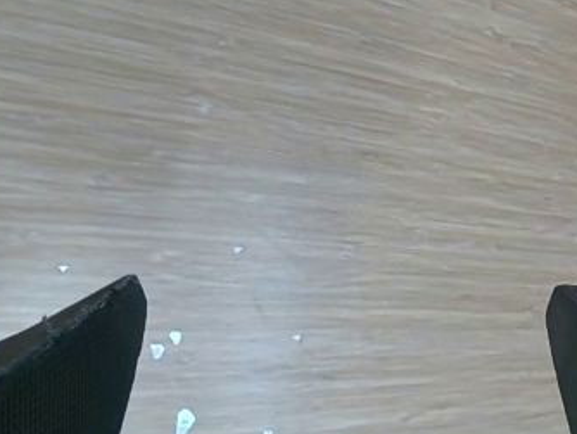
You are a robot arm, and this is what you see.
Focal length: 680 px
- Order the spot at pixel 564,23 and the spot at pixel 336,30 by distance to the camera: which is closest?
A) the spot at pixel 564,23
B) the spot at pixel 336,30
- B)
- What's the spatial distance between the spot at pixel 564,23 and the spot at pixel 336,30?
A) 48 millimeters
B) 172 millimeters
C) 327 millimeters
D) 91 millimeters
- B)
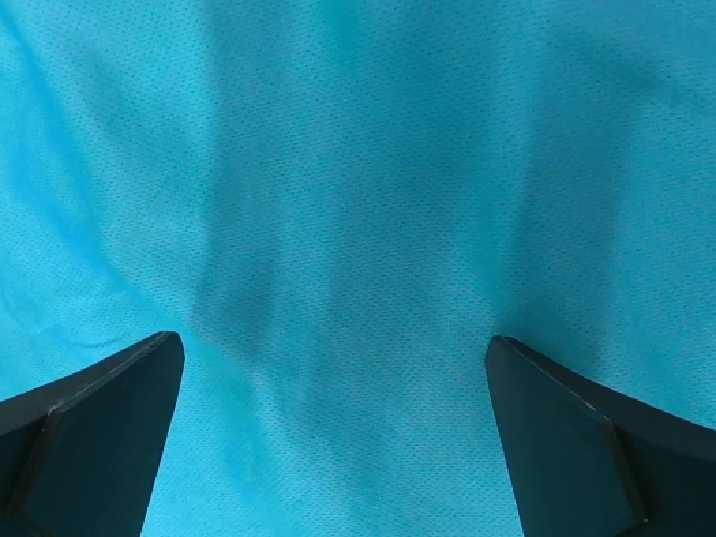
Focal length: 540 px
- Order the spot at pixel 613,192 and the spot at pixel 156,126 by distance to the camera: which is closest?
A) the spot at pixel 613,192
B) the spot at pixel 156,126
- A)
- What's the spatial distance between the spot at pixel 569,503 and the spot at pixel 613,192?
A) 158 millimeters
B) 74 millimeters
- B)
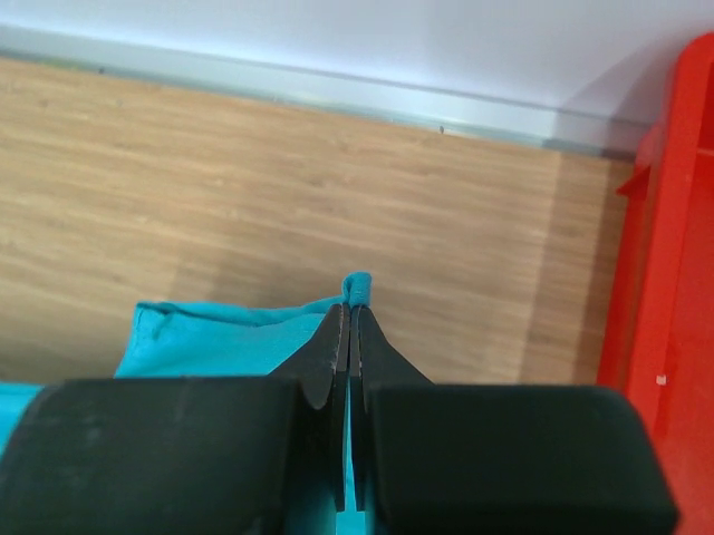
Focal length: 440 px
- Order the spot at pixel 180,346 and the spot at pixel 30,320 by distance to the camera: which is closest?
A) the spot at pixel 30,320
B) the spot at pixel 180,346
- B)
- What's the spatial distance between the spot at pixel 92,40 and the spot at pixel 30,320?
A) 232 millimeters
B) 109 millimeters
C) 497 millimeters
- A)
